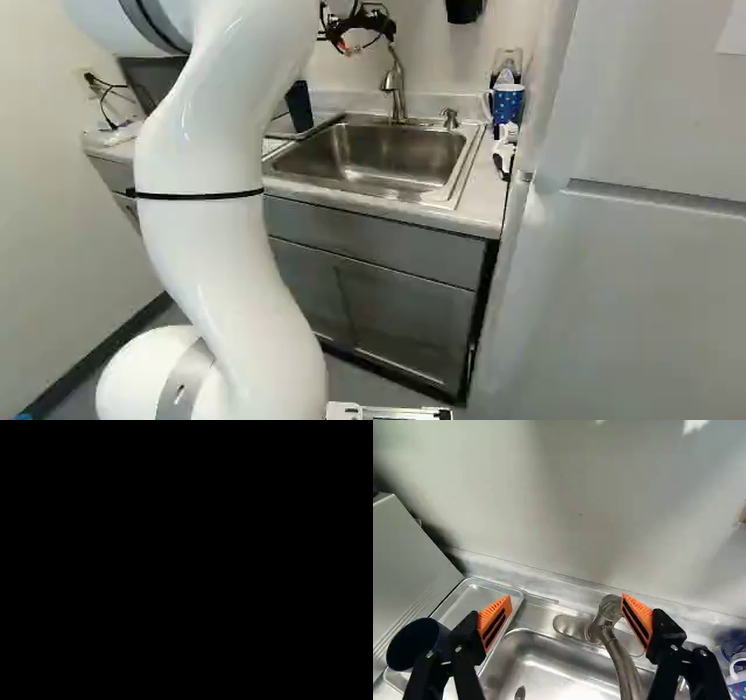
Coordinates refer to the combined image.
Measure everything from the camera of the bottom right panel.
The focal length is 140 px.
Question: Estimate the camera's range to the tray at [475, 595].
Answer: 49 centimetres

Question: Camera-to-spot at [490, 429] range?
Answer: 21 centimetres

Question: What's the z-distance of the cup at [414, 644] from the camera?
Answer: 27 centimetres

Question: Work out which of the spot at [649, 495] and the spot at [656, 626] is closer to the camera.
Answer: The spot at [656, 626]

Question: Need to know how much deeper the spot at [458, 519] is than the spot at [470, 657].
Answer: 28 centimetres

Question: Depth of the spot at [417, 433] from the viewer?
Answer: 24 centimetres

Question: What's the distance to the spot at [577, 575] from the camera position?
Answer: 41 centimetres

